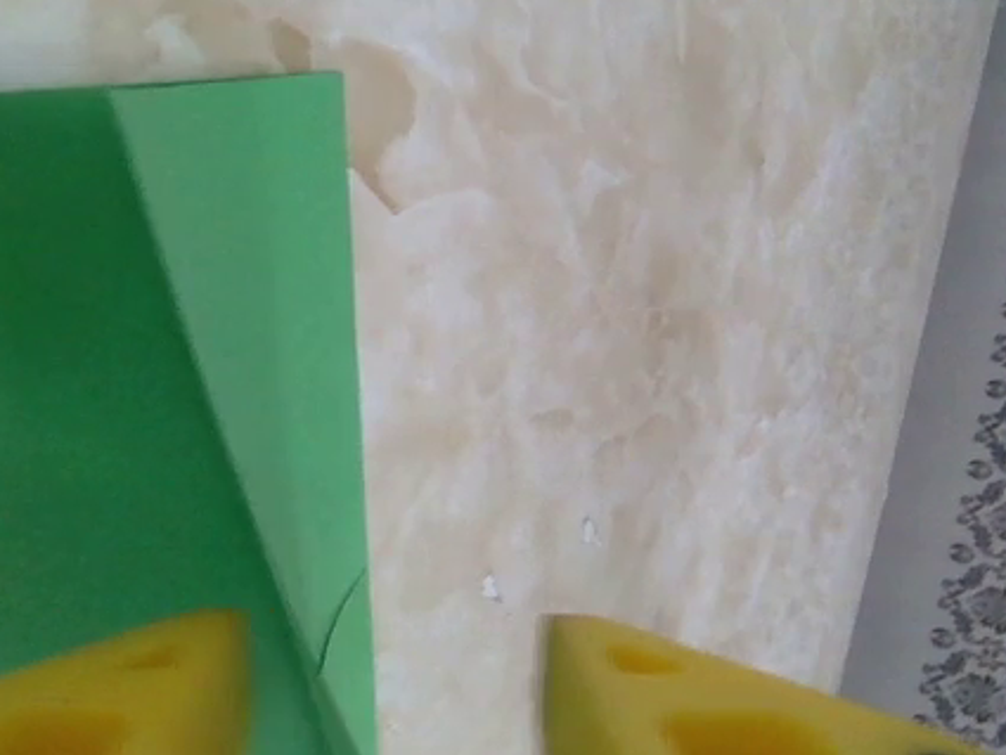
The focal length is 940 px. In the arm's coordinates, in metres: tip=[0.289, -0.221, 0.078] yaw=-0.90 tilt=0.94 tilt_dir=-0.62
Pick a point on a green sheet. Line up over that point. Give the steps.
Green sheet: at (53, 320)
Going straight down, the gripper lands at: (62, 509)
Gap right in the picture ~ 0.001 m
Gap up in the picture ~ 0.026 m
Picture right, in the arm's axes = (cos(yaw), sin(yaw)) = (cos(-0.90), sin(-0.90)) = (0.622, -0.783)
Picture up, in the arm's axes = (-sin(yaw), cos(yaw)) = (0.783, 0.622)
Move = gap right * picture right + gap up * picture up = 0.001 * (0.622, -0.783) + 0.026 * (0.783, 0.622) = (0.021, 0.015) m
Goal = tip + move = (0.289, -0.221) + (0.021, 0.015) = (0.310, -0.206) m
Distance to move = sqrt(0.021**2 + 0.015**2) = 0.026 m
Lined up before moving (within 0.02 m)? 0.026 >= 0.02, so no
